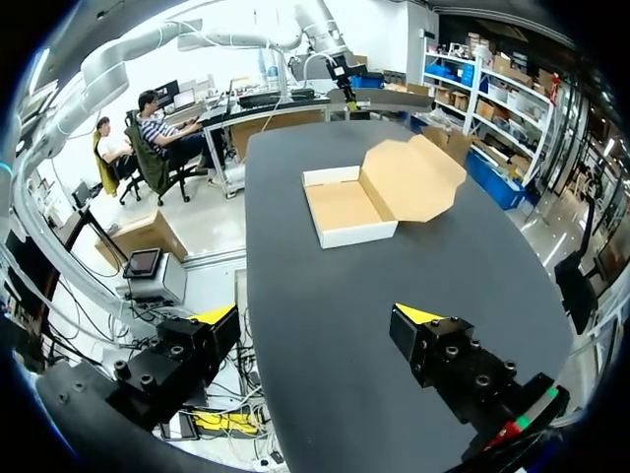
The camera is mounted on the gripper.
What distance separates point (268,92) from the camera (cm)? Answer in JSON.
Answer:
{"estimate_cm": 124.5}
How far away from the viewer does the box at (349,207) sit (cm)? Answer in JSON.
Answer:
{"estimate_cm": 43.7}
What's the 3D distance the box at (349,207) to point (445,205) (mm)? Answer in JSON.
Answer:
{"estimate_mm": 200}
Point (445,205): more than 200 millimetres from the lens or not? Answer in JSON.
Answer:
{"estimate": true}
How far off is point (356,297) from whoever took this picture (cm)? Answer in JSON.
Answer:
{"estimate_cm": 30.2}
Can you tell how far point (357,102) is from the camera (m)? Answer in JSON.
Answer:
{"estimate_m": 0.573}
